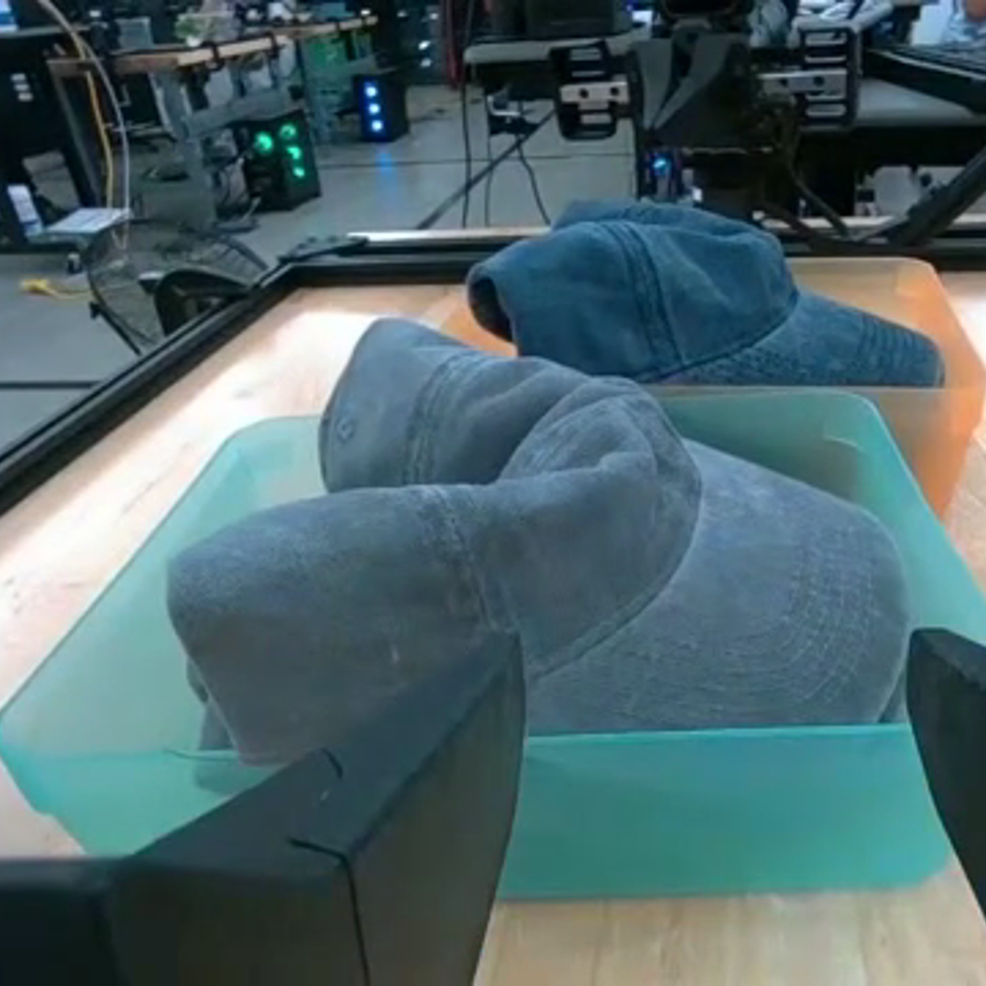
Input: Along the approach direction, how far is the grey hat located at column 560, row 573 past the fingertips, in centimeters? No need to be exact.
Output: 9
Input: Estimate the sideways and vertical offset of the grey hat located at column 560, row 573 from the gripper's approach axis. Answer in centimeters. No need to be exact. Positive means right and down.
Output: [-3, 3]
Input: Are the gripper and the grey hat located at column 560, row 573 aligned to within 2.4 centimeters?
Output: no
